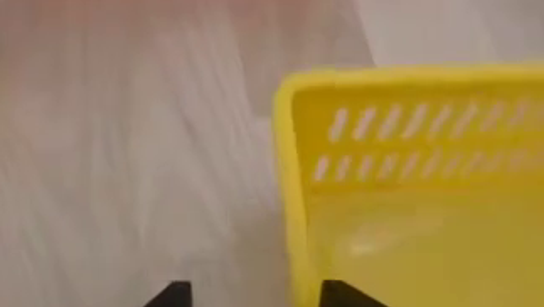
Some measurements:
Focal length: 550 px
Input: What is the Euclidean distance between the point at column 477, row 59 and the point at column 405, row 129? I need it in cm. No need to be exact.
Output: About 8 cm.
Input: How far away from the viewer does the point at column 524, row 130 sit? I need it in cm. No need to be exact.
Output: About 16 cm.
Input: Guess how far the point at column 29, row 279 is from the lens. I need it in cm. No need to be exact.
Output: About 16 cm.
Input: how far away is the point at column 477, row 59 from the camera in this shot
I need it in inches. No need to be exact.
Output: About 8 in.
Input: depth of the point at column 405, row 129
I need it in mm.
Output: About 151 mm.
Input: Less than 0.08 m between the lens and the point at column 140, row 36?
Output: No.
